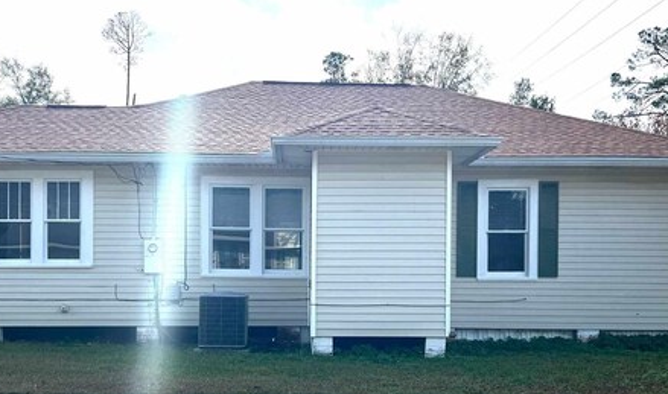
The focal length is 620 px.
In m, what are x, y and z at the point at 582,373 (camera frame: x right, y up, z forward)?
(2.82, -2.01, 7.36)

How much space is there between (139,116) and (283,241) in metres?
3.70

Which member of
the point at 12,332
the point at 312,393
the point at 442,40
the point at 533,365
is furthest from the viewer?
the point at 442,40

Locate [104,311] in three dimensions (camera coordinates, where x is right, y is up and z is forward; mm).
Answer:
(-3397, -1687, 9057)

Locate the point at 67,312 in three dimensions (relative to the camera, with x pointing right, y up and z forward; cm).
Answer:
(-393, -171, 901)

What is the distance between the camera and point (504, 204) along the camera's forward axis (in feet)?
31.5

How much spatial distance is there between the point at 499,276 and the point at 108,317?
585 cm

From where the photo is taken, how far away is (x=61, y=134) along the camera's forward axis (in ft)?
31.3

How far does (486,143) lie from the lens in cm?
763

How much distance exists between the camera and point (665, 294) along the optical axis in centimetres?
971

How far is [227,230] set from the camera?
30.5 ft

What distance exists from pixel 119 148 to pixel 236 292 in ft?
8.91

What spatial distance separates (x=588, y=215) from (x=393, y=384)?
15.4 feet

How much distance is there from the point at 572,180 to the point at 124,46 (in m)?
26.5

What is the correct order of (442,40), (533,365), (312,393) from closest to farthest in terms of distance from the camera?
1. (312,393)
2. (533,365)
3. (442,40)

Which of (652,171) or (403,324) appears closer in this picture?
(403,324)

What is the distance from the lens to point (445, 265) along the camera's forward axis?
314 inches

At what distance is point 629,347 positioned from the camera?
9.20 metres

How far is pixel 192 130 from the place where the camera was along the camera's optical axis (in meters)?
10.0

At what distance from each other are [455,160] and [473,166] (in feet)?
2.04

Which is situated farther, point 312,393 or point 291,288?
point 291,288

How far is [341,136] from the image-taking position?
24.8 feet

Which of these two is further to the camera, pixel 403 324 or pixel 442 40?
pixel 442 40
